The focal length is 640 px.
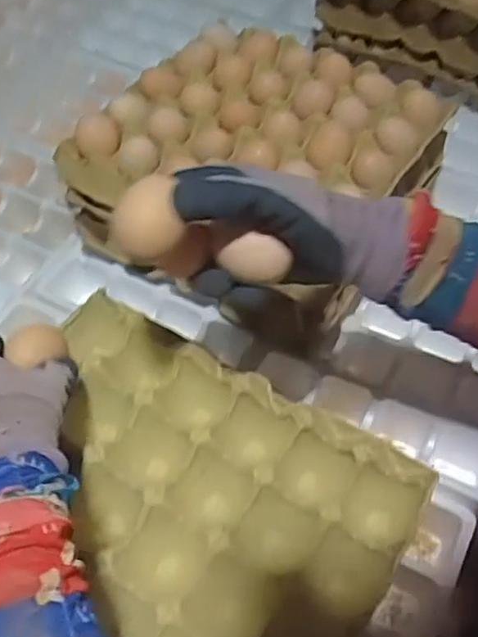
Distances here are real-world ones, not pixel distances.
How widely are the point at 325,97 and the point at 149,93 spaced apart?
17.7cm

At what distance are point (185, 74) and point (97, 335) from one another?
0.347 metres

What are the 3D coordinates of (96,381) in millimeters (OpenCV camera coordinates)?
(-100, 45, 456)

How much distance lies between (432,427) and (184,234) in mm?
314

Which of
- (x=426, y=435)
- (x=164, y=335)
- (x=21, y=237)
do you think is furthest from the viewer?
(x=21, y=237)

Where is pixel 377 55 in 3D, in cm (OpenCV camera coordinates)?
(18.4, -34.7, 85.6)

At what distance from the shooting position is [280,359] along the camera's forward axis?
61.4 centimetres

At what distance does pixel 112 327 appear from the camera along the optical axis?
1.632 feet

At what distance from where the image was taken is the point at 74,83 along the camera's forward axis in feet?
2.982

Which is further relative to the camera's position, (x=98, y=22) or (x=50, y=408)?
(x=98, y=22)

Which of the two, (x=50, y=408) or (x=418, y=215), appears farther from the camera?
(x=418, y=215)

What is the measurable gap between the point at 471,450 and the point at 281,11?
0.720 m

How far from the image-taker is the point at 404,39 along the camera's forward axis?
0.819 m

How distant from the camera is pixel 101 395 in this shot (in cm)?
45.7

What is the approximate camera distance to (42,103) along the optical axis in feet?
2.729

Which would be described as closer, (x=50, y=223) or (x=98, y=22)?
(x=50, y=223)

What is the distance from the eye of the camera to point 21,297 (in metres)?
0.657

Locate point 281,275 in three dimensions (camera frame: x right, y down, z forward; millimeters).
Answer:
(25, -26, 387)

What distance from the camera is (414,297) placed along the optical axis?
0.396m

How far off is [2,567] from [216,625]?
0.562ft

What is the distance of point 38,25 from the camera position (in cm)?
98.1

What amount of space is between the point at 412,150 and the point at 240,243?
294 millimetres

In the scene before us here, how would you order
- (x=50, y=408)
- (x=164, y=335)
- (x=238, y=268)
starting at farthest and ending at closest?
(x=164, y=335), (x=238, y=268), (x=50, y=408)
